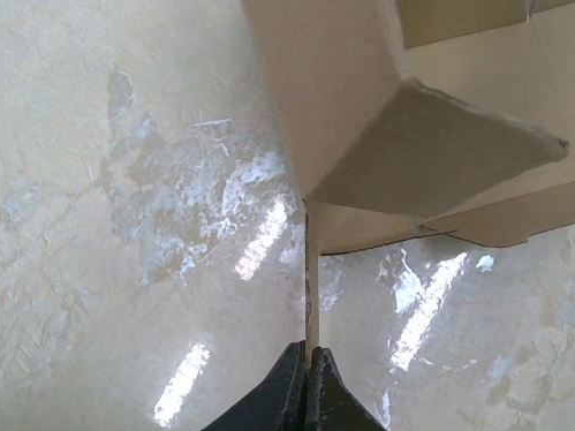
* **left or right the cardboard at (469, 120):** right
